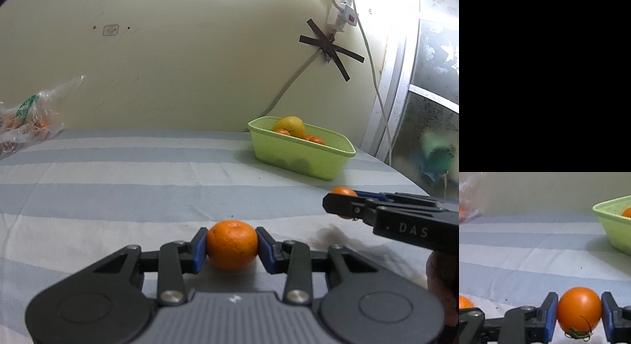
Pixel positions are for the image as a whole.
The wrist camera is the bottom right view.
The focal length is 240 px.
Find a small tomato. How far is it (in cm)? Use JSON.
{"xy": [579, 313], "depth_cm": 12.4}
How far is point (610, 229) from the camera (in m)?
0.287
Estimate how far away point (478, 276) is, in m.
0.292
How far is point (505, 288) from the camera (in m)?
0.257
